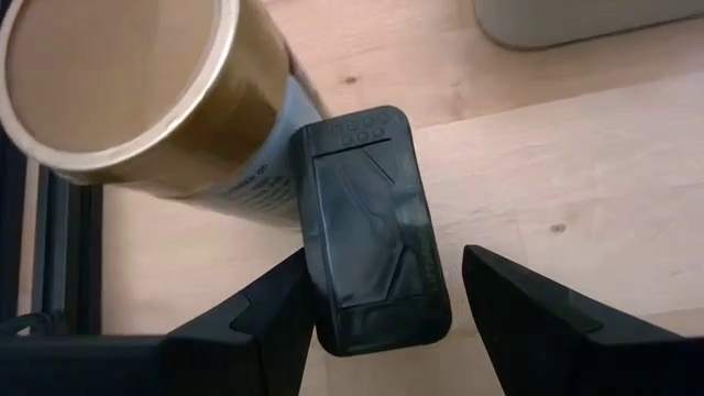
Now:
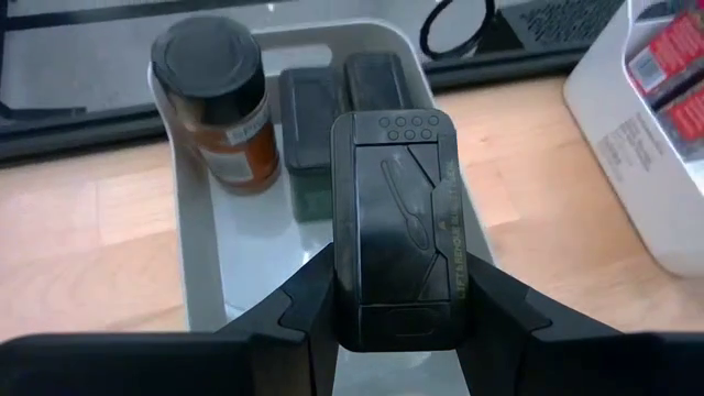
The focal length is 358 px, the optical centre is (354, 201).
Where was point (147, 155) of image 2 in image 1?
out of view
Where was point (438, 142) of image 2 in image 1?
moved
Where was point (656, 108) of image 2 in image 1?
out of view
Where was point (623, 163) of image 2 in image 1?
out of view
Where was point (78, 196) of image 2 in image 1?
out of view
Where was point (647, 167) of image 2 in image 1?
out of view
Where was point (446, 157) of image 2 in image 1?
moved
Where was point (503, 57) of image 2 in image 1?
out of view
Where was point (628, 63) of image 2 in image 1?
out of view
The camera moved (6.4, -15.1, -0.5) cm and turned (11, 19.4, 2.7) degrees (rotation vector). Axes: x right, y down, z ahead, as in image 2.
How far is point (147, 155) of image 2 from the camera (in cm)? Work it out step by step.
In image 1: out of view, so can't triangulate
Depth by eye ≈ 24.3 cm
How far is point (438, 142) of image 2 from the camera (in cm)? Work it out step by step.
In image 1: it moved, so can't triangulate
Depth by eye ≈ 8.4 cm
